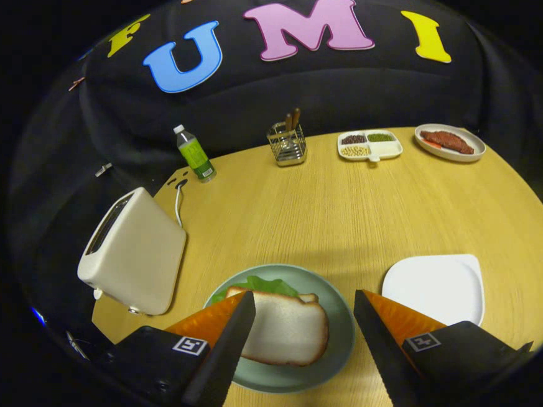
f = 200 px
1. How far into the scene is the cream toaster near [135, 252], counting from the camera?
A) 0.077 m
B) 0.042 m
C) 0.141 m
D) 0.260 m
D)
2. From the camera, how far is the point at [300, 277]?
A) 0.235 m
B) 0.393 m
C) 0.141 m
A)
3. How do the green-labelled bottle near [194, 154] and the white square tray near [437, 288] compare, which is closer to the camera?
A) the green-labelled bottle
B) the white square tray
B)
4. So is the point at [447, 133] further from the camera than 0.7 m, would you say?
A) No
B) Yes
A)
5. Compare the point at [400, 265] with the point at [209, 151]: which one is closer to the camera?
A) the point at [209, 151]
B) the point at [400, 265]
B)
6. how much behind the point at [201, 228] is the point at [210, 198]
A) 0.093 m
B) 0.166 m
A)
